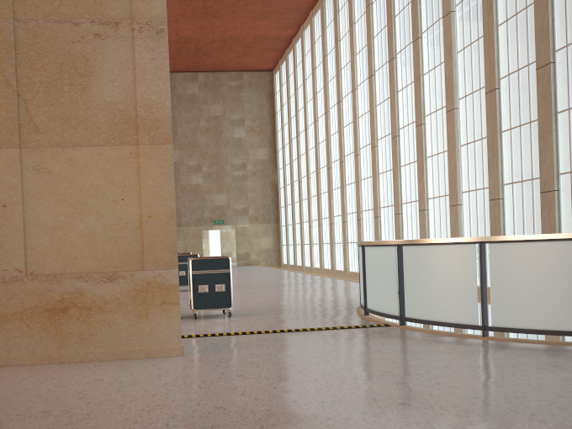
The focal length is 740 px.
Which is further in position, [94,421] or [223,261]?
[223,261]

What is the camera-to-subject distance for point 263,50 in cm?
6039

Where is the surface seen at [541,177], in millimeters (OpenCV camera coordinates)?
(7244, -1043, 21656)

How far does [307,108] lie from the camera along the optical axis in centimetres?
5374

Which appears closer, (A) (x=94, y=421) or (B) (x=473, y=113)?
(A) (x=94, y=421)

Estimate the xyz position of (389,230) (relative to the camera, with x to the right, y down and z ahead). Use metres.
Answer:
(4.93, 0.81, 36.00)

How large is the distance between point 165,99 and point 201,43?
46.6 meters

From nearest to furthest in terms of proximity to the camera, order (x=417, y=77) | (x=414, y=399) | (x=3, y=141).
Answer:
1. (x=414, y=399)
2. (x=3, y=141)
3. (x=417, y=77)

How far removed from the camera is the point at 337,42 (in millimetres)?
44232

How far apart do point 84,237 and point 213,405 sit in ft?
15.9

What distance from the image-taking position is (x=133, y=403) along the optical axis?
8.52m

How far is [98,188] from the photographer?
12.1 metres

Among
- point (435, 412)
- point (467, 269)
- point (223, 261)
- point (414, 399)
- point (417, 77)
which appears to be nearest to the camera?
point (435, 412)

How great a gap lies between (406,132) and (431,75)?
3.60 metres

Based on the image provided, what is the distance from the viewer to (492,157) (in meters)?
24.7

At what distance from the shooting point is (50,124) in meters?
12.0

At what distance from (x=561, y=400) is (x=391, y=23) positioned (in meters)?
28.6

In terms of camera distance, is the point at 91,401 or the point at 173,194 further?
the point at 173,194

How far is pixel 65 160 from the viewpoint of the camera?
39.6ft

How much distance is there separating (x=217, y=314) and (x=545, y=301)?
9631 millimetres

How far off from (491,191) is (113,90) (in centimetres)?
1581

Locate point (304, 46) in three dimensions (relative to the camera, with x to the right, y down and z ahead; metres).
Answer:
(1.25, -11.88, 53.91)

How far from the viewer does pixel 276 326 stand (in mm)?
16064
